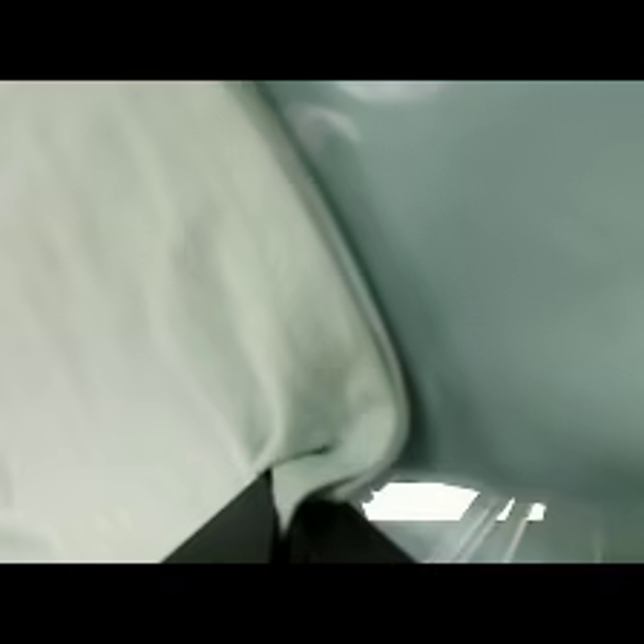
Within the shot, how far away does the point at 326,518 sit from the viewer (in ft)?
0.499

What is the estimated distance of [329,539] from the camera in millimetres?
142

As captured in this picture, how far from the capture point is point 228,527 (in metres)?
0.146
